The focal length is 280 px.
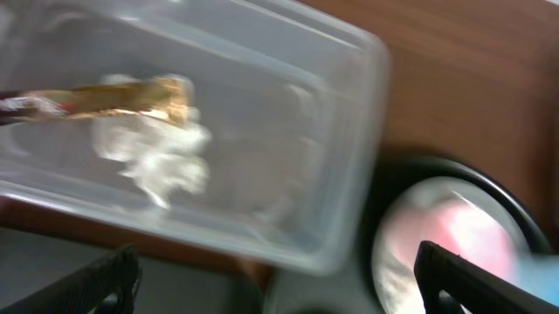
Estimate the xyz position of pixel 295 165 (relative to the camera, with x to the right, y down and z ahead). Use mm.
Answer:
(17, 8, 308)

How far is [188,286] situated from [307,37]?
0.837 ft

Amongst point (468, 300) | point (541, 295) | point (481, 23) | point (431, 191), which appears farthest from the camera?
point (481, 23)

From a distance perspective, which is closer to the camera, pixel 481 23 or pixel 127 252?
pixel 127 252

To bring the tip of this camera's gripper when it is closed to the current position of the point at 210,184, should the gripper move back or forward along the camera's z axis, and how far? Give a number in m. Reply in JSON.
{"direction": "forward", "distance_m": 0.192}

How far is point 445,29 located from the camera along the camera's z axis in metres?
0.380

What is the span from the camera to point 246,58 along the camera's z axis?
30.8 cm

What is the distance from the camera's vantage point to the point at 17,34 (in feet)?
0.858

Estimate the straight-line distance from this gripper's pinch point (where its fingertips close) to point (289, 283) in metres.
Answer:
0.218

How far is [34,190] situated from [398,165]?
0.368 m

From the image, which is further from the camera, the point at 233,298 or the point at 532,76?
the point at 532,76

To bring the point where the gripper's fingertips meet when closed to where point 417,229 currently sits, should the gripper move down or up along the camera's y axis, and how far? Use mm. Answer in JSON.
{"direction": "down", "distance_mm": 32}

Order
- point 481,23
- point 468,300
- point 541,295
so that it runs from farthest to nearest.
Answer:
point 481,23, point 541,295, point 468,300

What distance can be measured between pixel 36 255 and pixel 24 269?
0.014 metres

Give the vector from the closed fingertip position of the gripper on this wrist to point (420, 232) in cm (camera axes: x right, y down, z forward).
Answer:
(12.4, 3.2, 15.3)

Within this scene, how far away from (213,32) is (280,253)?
23.8 centimetres

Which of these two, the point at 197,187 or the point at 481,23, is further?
the point at 481,23

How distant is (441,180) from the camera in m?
0.329

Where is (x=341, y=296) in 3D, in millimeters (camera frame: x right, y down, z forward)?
(65, 148, 300)

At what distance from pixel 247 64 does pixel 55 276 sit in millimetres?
272

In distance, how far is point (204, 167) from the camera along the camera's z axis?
28.8 cm

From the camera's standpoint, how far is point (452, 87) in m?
0.370

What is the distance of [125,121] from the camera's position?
0.799 feet

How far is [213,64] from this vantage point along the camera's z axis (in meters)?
0.304

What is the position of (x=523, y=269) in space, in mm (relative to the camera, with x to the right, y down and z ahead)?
(230, 106, 266)

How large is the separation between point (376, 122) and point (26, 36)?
37.1 centimetres

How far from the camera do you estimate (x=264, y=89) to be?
312 millimetres
